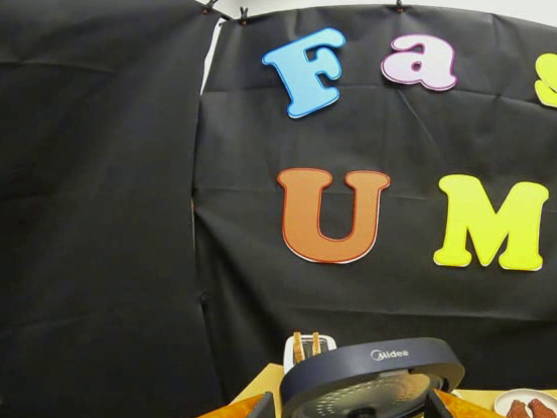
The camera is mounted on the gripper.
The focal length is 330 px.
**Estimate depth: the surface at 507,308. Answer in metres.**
0.677 m.

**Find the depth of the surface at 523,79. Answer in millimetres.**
670 mm.

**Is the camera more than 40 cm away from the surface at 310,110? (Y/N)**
Y.

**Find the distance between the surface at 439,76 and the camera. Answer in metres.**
0.764 m.

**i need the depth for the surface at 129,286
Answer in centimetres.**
76.8 cm.

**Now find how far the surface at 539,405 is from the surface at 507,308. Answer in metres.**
0.341 m.

